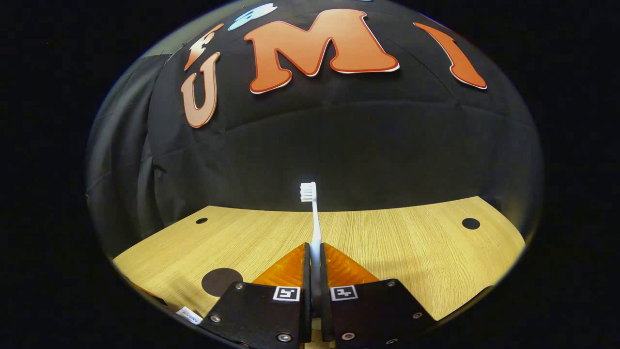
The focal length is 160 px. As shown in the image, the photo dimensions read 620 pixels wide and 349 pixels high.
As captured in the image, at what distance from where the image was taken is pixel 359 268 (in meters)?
0.092

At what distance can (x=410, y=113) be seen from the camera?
0.835 feet

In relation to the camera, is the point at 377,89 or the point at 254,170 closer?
the point at 377,89

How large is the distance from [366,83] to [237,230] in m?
0.545

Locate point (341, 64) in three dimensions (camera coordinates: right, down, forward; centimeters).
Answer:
(6.7, -28.1, 24.2)

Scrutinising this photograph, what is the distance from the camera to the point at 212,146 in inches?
18.17

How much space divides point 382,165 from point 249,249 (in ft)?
1.259

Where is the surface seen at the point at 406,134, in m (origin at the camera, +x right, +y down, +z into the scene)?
(0.210, -0.111, 0.280)

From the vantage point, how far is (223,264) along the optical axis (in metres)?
0.245

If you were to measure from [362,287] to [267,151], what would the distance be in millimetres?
407

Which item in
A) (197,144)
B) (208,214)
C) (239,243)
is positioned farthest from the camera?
(208,214)

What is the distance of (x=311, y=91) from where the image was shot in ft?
0.975

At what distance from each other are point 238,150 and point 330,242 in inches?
15.31

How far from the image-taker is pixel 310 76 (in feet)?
0.906

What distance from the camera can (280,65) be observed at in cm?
27.5

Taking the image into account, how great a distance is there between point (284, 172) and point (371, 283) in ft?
1.272

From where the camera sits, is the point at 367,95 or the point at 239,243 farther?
the point at 239,243

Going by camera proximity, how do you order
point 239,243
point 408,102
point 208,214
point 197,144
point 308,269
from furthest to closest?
1. point 208,214
2. point 197,144
3. point 239,243
4. point 408,102
5. point 308,269

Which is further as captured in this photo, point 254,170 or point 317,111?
point 254,170

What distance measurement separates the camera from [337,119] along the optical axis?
31.5 centimetres

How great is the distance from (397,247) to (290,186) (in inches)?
12.96

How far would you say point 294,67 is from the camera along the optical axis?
0.891ft

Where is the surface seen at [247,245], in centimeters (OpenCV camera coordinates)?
(-15.3, 18.5, 32.2)
